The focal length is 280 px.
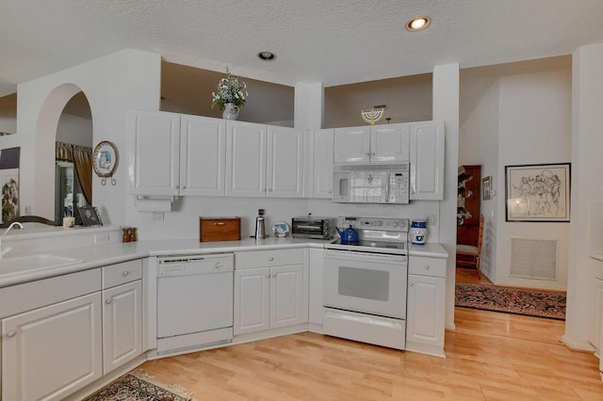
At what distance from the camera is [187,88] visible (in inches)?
158

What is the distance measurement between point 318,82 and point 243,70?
0.90 meters

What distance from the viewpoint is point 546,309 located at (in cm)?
344

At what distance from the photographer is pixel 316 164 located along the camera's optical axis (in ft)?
10.4

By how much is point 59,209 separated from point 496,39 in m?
6.99

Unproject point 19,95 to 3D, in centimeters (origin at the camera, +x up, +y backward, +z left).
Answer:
(134, -355, 360)

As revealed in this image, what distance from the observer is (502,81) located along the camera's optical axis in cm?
438

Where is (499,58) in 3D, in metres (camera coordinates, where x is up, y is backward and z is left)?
(1.41, -2.76, -1.97)

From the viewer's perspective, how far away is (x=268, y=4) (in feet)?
6.69

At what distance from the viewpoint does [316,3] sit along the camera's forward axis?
2.02 metres

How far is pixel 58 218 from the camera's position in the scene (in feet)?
17.3

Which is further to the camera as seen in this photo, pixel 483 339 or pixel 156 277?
pixel 483 339

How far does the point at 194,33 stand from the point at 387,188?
2.31 m

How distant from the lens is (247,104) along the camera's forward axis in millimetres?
4668

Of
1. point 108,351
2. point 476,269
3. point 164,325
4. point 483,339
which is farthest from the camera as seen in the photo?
point 476,269

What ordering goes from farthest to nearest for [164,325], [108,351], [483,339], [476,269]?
1. [476,269]
2. [483,339]
3. [164,325]
4. [108,351]

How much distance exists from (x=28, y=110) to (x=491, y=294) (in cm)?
665

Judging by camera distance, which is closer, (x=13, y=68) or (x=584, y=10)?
(x=584, y=10)

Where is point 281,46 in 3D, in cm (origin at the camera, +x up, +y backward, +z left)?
(145, -261, 19)

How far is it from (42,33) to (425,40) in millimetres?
3361

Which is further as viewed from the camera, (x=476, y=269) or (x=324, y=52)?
(x=476, y=269)

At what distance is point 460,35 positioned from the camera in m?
2.37

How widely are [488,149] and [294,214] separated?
12.9ft
